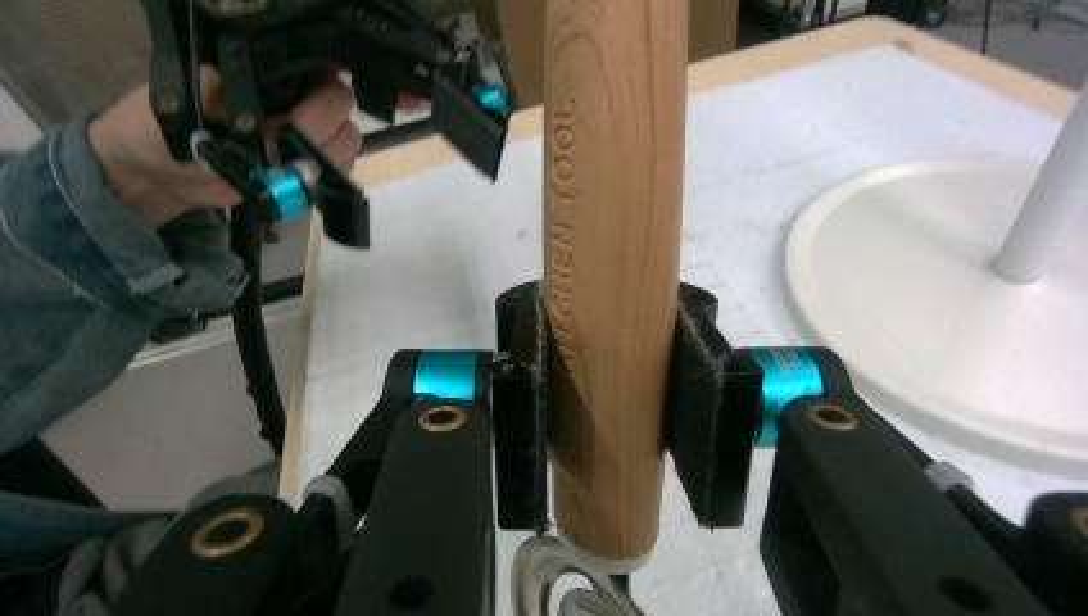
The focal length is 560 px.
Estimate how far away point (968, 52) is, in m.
0.46
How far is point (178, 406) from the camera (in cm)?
122.1
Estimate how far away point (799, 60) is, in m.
0.50
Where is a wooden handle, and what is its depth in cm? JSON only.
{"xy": [614, 39], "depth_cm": 8.0}
